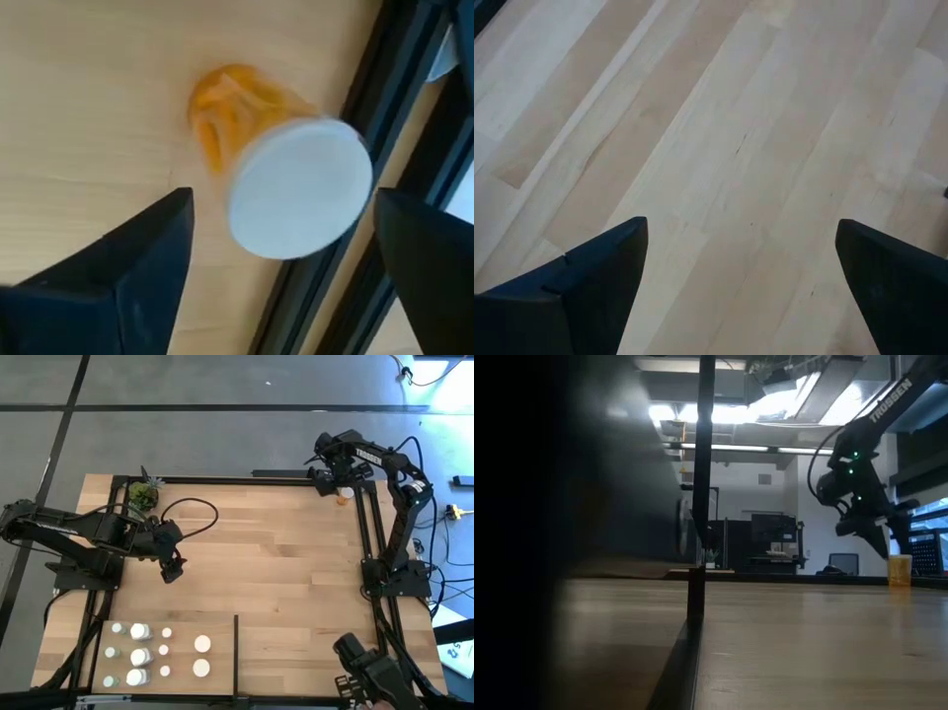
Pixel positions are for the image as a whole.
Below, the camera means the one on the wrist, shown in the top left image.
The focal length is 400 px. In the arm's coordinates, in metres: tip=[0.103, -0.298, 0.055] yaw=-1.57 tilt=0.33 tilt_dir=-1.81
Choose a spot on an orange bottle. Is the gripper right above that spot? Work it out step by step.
Orange bottle: pixel (271, 177)
Spot straight below the gripper: (279, 211)
Error right in the picture: about -0.004 m
Error up in the picture: about 0.012 m
Picture right, in the arm's axes = (cos(yaw), sin(yaw)) = (cos(-1.57), sin(-1.57)) = (0.001, -1.000)
Picture up, in the arm's axes = (-sin(yaw), cos(yaw)) = (1.000, 0.001)
Move = error right * picture right + error up * picture up = -0.004 * (0.001, -1.000) + 0.012 * (1.000, 0.001) = (0.012, 0.004) m
New position = tip + move = (0.103, -0.298) + (0.012, 0.004) = (0.115, -0.294) m
Length of the move = sqrt(0.012^2 + 0.004^2) = 0.013 m
Lined up (within 0.02 m)? 0.013 < 0.02, so yes
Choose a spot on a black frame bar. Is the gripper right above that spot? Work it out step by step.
Black frame bar: pixel (405, 85)
Spot straight below the gripper: (279, 211)
Error right in the picture: about 0.077 m
Error up in the picture: about 0.016 m
Picture right, in the arm's axes = (cos(yaw), sin(yaw)) = (cos(-1.57), sin(-1.57)) = (0.001, -1.000)
Picture up, in the arm's axes = (-sin(yaw), cos(yaw)) = (1.000, 0.001)
Move = error right * picture right + error up * picture up = 0.077 * (0.001, -1.000) + 0.016 * (1.000, 0.001) = (0.016, -0.077) m
New position = tip + move = (0.103, -0.298) + (0.016, -0.077) = (0.119, -0.375) m
Length of the move = sqrt(0.016^2 + (-0.077)^2) = 0.079 m
Lined up (within 0.02 m)? 0.079 >= 0.02, so no
